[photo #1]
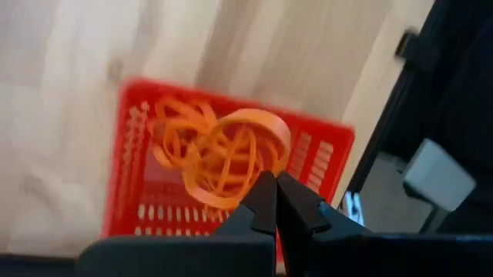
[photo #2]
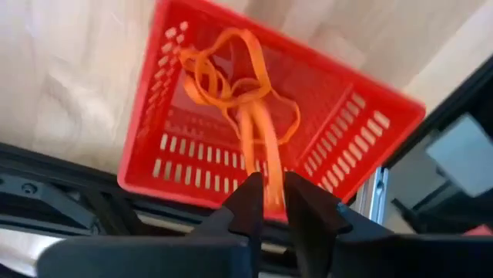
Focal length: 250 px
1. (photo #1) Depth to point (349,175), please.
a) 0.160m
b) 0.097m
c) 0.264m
c) 0.264m
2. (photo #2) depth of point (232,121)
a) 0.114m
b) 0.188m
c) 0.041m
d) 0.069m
b) 0.188m
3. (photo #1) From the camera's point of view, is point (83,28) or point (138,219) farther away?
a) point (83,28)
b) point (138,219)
b) point (138,219)
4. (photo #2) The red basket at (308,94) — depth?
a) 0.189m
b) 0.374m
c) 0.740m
a) 0.189m
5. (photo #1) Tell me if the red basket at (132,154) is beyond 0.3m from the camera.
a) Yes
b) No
b) No
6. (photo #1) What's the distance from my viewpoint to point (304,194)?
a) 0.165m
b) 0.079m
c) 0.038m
b) 0.079m
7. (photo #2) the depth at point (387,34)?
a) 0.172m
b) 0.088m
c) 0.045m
a) 0.172m
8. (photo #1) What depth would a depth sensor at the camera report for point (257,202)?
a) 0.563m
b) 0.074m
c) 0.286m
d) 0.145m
b) 0.074m
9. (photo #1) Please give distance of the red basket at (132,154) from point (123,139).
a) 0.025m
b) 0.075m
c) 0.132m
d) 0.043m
a) 0.025m
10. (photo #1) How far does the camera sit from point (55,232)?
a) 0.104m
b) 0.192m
b) 0.192m
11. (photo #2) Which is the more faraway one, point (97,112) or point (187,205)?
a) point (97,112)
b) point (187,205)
b) point (187,205)
